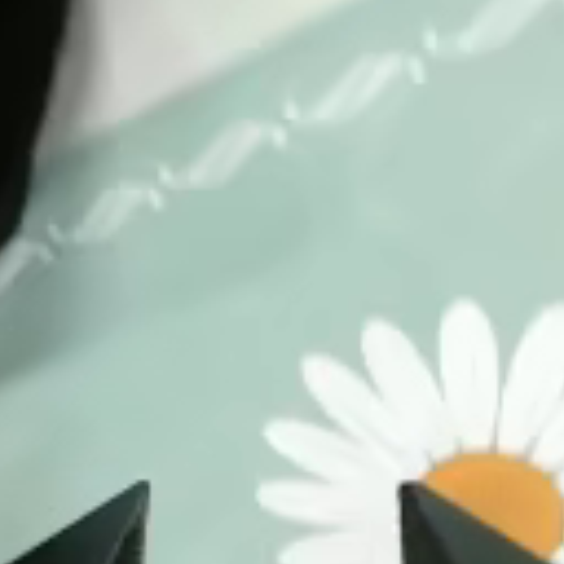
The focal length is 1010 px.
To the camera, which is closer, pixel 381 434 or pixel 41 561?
pixel 41 561

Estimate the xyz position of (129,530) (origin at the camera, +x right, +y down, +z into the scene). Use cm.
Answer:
(-2.6, 4.2, 17.0)

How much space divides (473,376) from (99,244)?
10.6 cm

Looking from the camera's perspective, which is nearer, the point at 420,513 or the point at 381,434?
the point at 420,513

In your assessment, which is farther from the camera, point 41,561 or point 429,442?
point 429,442

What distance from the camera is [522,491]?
27.6 cm

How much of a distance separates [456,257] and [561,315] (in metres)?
0.030

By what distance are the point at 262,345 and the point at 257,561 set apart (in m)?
0.073

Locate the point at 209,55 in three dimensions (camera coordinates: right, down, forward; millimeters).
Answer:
(-18, -56, 249)

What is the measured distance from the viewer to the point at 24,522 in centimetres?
31.5

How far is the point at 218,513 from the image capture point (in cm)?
29.9

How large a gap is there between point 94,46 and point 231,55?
3.5 centimetres

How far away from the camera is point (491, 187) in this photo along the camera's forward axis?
0.810ft

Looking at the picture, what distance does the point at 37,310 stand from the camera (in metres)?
0.285

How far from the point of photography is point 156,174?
263mm

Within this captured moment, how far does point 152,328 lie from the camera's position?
0.280 meters

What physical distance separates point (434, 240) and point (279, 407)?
0.066 meters

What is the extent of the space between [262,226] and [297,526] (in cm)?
9.3

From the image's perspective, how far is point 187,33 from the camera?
24.9 centimetres

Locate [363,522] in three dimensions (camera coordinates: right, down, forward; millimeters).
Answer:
(24, 69, 290)

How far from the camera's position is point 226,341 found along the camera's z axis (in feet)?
0.909
